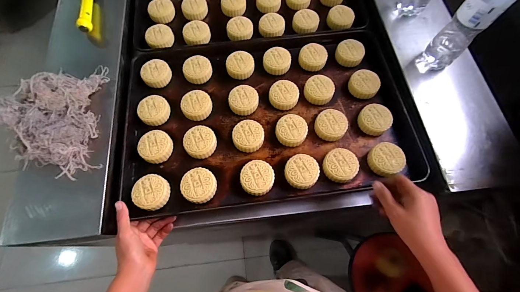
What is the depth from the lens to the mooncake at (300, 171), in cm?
50.3
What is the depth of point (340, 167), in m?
0.491
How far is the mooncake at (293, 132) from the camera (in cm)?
53.9
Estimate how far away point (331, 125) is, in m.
0.529
